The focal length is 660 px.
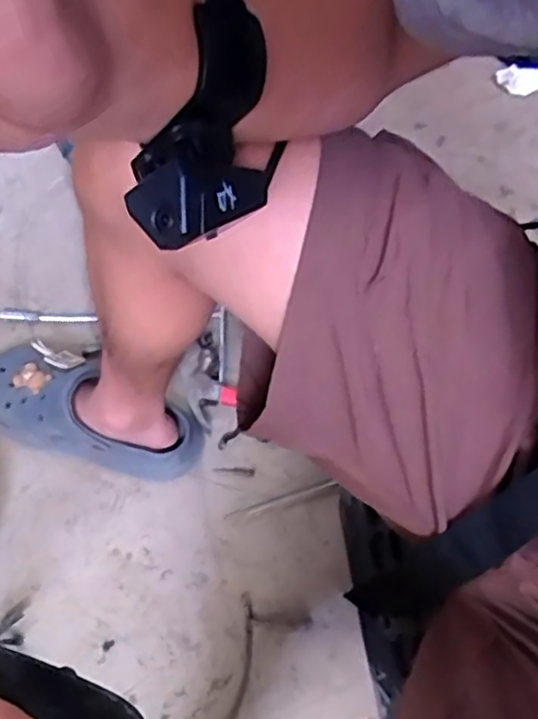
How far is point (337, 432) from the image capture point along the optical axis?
0.43m

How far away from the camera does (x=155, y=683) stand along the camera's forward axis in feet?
2.00

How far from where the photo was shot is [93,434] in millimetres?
677

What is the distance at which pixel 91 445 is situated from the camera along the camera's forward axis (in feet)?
2.25

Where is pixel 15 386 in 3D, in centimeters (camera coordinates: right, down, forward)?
(-28.3, 3.2, 70.0)

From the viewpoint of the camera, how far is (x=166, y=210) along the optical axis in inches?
11.09

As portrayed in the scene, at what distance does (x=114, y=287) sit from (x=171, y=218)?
7.68 inches

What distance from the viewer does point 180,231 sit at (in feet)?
0.93

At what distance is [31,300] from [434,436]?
1.963 feet

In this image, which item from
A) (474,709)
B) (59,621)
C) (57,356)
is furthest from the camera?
(57,356)

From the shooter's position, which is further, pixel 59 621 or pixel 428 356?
pixel 59 621

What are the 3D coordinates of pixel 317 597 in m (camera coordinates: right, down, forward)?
(0.049, 0.258, 0.684)

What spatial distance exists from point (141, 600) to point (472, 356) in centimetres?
43.7

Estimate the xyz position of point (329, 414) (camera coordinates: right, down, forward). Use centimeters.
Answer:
(3.5, 3.9, 42.7)

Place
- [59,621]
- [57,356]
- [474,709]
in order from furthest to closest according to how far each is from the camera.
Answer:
1. [57,356]
2. [59,621]
3. [474,709]

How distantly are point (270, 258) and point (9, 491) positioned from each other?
0.46m

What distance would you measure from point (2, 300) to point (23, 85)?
695 mm

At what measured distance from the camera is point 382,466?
1.399 ft

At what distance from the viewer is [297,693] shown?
637 millimetres

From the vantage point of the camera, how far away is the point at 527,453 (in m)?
0.41

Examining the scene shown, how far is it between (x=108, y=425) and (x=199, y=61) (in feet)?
1.49

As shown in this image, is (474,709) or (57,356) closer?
(474,709)
